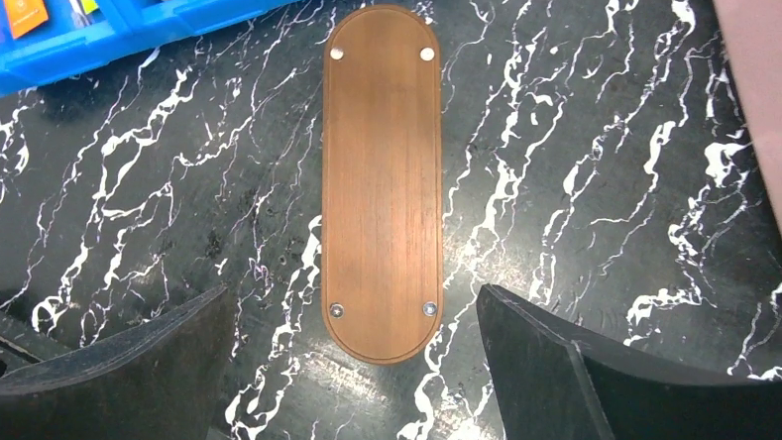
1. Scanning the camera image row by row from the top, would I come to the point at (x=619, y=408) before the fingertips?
No.
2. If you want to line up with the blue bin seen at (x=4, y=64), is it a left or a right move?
Relative to the end effector, the blue bin falls on the left.
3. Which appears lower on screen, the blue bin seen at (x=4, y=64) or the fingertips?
The fingertips are lower in the image.
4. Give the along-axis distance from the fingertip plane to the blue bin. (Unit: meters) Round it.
Looking down the gripper's axis, the fingertips are behind the blue bin by 0.26 m.
